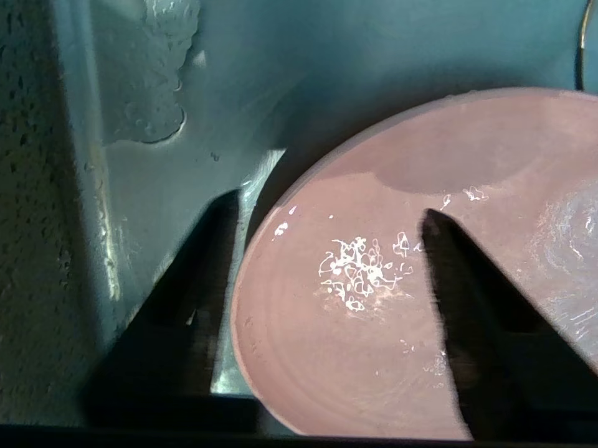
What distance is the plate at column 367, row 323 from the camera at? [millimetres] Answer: around 175 mm
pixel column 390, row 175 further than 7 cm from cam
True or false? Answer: true
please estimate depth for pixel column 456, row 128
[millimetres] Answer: around 132 mm
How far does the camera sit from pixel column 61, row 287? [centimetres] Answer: around 15.5 cm
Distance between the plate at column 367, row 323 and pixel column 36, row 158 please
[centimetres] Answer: around 14.0 cm
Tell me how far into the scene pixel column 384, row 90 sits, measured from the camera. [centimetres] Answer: around 15.1 cm
